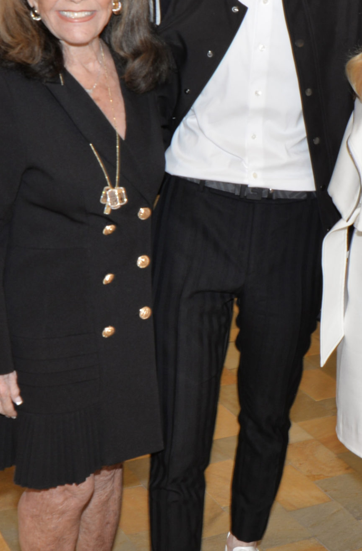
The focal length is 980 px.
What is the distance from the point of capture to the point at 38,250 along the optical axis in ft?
6.57

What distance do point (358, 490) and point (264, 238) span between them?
1486 millimetres

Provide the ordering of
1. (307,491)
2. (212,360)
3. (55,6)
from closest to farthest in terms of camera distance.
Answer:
(55,6)
(212,360)
(307,491)

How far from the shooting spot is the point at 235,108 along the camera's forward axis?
2.24m

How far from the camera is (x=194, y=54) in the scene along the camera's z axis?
2239 millimetres

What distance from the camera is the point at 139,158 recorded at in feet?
6.91

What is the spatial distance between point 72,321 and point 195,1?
796mm

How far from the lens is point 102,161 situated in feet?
6.66

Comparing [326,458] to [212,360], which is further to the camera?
[326,458]

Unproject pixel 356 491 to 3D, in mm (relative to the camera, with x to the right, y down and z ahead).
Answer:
(619, 759, 3422)

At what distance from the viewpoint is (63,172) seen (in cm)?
197

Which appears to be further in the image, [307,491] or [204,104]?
[307,491]

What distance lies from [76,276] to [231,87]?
582mm

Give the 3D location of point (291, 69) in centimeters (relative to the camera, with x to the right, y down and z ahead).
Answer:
(25, -47, 224)

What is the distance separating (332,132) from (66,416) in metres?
0.89

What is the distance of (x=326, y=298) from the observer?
2274 mm

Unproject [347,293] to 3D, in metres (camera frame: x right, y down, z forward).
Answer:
(0.39, 0.04, 2.27)

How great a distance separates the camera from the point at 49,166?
1.96 m

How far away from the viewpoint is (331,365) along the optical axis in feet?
14.7

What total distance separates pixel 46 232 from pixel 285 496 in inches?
69.0

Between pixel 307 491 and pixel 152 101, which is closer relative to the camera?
pixel 152 101

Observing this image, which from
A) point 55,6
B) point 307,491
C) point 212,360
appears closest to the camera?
point 55,6

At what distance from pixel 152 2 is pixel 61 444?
1025 mm
